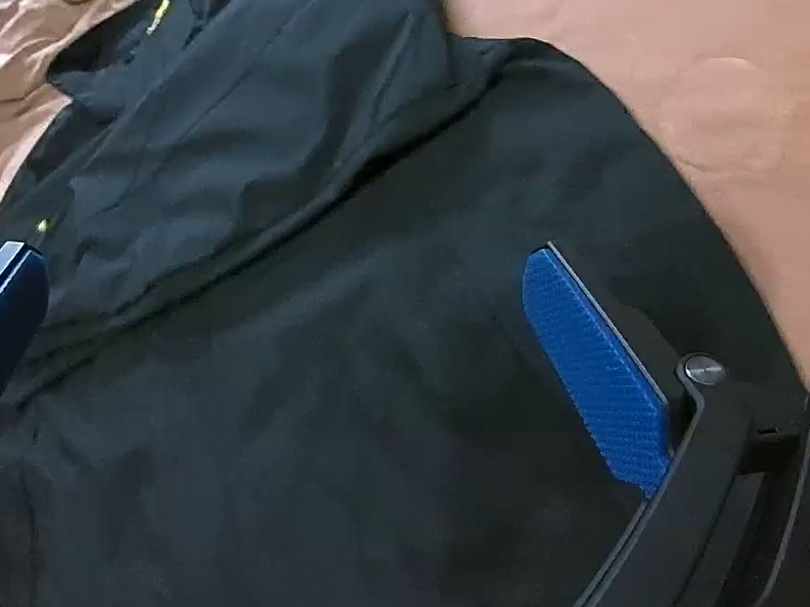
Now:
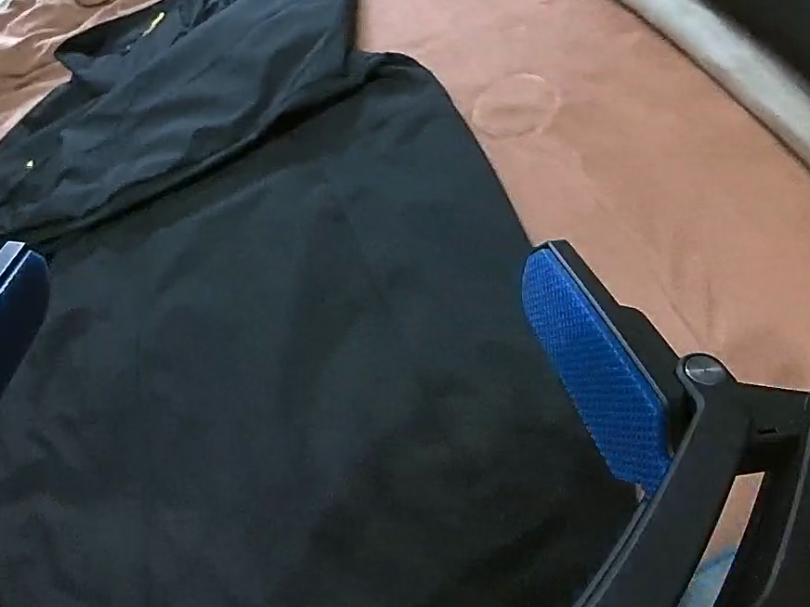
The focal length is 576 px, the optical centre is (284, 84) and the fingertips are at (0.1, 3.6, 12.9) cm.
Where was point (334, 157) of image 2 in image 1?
[464, 219]
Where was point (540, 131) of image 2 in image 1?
[775, 158]
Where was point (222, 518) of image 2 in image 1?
out of view
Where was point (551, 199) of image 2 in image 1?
[806, 269]
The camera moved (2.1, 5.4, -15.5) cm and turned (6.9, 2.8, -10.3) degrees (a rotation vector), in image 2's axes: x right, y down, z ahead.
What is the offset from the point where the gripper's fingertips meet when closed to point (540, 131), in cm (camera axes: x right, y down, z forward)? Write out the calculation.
Match in image 1: (775, 158)
Lens distortion: too large to triangulate
Estimated depth ≈ 33.0 cm
Right of the camera ≈ 15.8 cm
Down from the camera ≈ 2.9 cm
Offset = (right, down, depth) - fingertips = (15.8, 2.9, 33.0) - (0.1, 3.6, 12.9) = (15.7, -0.7, 20.1) cm
Between the fingers? no
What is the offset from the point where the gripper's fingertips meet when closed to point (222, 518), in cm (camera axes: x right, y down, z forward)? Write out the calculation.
Match in image 1: out of view, so can't triangulate
Estimated depth ≈ 23.6 cm
Right of the camera ≈ -3.2 cm
Down from the camera ≈ 22.7 cm
Offset = (right, down, depth) - fingertips = (-3.2, 22.7, 23.6) - (0.1, 3.6, 12.9) = (-3.3, 19.1, 10.7) cm
Between the fingers? no
